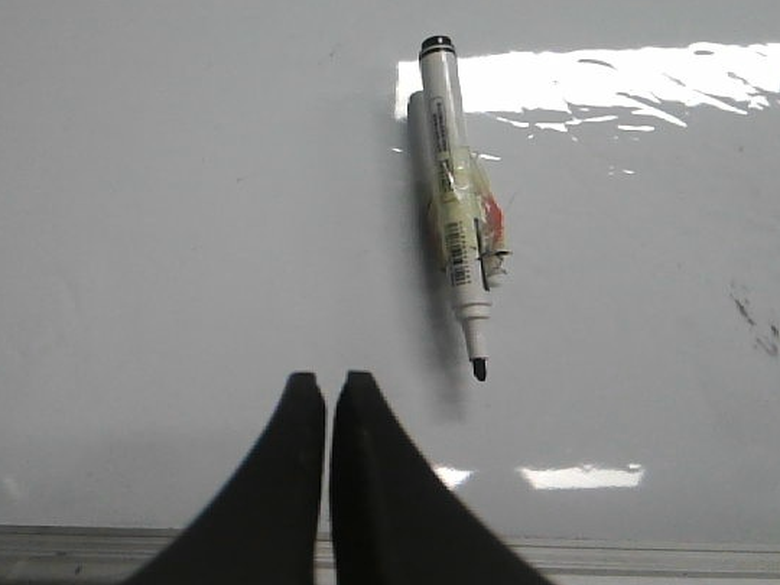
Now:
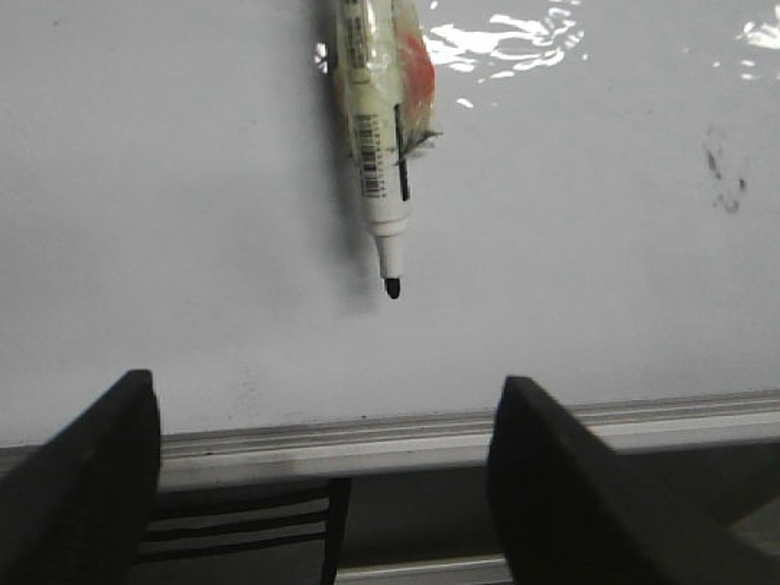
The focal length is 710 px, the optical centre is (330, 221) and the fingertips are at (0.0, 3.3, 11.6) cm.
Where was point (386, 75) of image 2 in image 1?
[468, 196]
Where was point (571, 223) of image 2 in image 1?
[629, 351]
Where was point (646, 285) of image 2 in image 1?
[710, 416]
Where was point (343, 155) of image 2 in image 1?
[436, 275]
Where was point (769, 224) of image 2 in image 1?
out of view
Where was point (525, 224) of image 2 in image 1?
[590, 349]
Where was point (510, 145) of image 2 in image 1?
[569, 283]
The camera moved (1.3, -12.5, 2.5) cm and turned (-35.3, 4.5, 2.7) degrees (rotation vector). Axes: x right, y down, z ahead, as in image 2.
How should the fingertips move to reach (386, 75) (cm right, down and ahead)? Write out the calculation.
In image 1: (468, 196)
Lens distortion: small
Without the rotation = (468, 196) rotated by (35.3, -4.5, -2.7) degrees = (423, -324)
Disparity in y = -324 - 75 = -399 px
Pixels from centre = -324 - 221 = -545 px
Depth = (focal length × move down - pixels from centre × move ahead) / disparity = (710 × (-12.5) - (-545) × 2.5) / (-399) = (-8875 - (-1362.5)) / (-399) = -7512.5 / (-399) = 18.8 cm
Right of the camera = (x - centre x) × depth / focal length = (386 - 330) × 18.8 / 710 = 1.5 cm
Down from the camera = (y - centre y) × depth / focal length = (75 - 221) × 18.8 / 710 = -3.9 cm
From the fingertips = (right, down, depth) - fingertips = (1.5, -3.9, 18.8) - (0.0, 3.3, 11.6) = (1.5, -7.2, 7.2) cm
Between the fingers? no
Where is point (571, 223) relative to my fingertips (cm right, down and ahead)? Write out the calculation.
In image 1: (629, 351)
Lens distortion: small
Without the rotation = (629, 351) rotated by (35.3, -4.5, -2.7) degrees = (582, -121)
Disparity in y = -121 - 223 = -344 px
Pixels from centre = -121 - 221 = -342 px
Depth = (focal length × move down - pixels from centre × move ahead) / disparity = (710 × (-12.5) - (-342) × 2.5) / (-344) = (-8875 - (-855)) / (-344) = -8020 / (-344) = 23.3 cm
Right of the camera = (x - centre x) × depth / focal length = (571 - 330) × 23.3 / 710 = 7.9 cm
Down from the camera = (y - centre y) × depth / focal length = (223 - 221) × 23.3 / 710 = 0.1 cm
From the fingertips = (right, down, depth) - fingertips = (7.9, 0.1, 23.3) - (0.0, 3.3, 11.6) = (7.9, -3.2, 11.7) cm
Between the fingers? no
